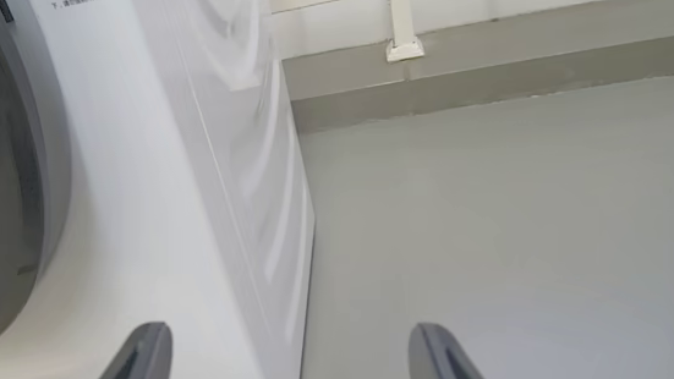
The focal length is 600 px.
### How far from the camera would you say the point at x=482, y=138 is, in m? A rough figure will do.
It's roughly 1.01 m from the lens.

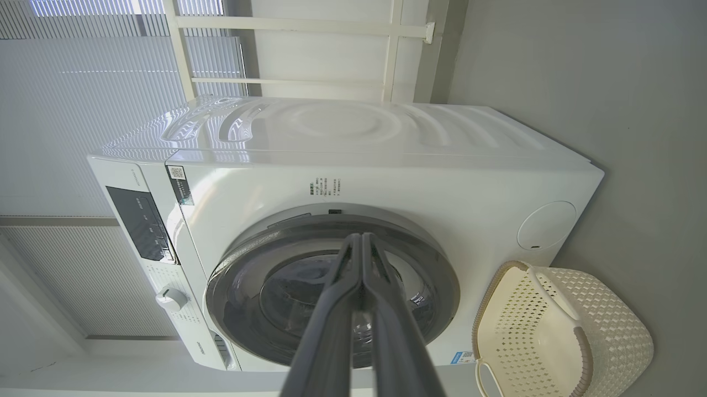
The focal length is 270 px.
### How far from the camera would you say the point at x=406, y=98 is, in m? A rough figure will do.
It's roughly 1.14 m from the lens.

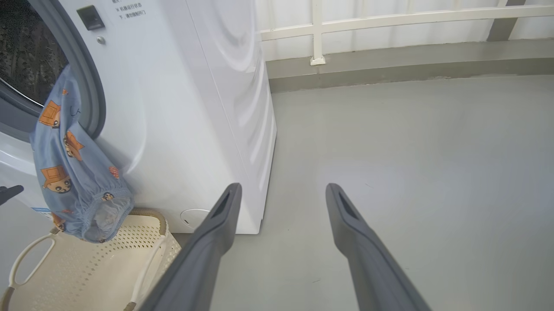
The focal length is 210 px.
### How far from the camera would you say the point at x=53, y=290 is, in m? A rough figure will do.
It's roughly 0.38 m from the lens.

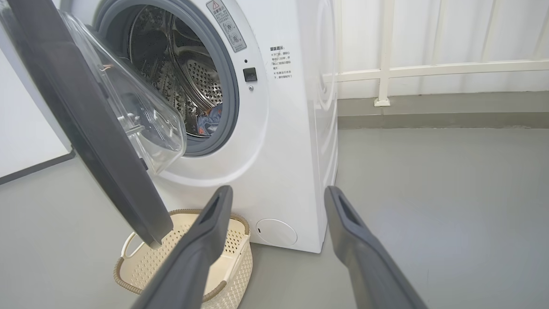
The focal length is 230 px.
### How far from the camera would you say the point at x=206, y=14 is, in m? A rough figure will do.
It's roughly 0.34 m from the lens.

